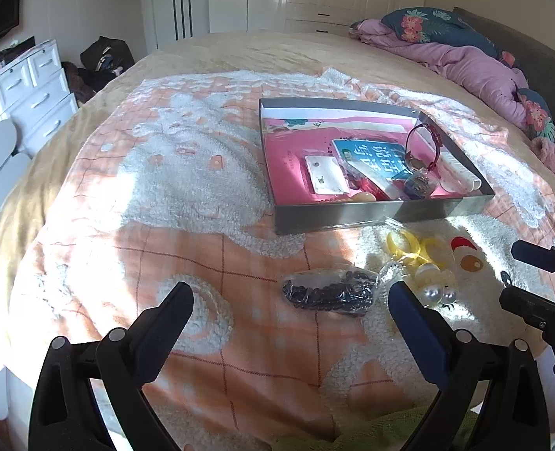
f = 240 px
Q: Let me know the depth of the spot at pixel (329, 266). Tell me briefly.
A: It's 8.1 in away.
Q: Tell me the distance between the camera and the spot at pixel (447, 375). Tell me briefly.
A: The spot at pixel (447, 375) sits about 2.0 in away.
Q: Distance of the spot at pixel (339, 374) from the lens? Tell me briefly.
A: Looks like 5.8 in.
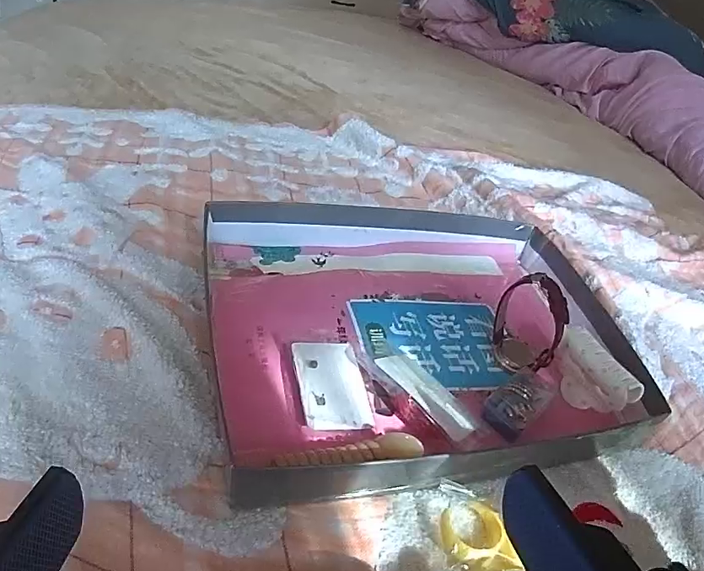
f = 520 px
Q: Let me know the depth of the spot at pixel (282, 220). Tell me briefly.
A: It's 15.9 in away.
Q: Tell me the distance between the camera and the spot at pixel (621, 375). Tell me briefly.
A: The spot at pixel (621, 375) sits about 12.9 in away.
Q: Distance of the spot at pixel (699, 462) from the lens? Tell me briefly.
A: Looks like 12.7 in.
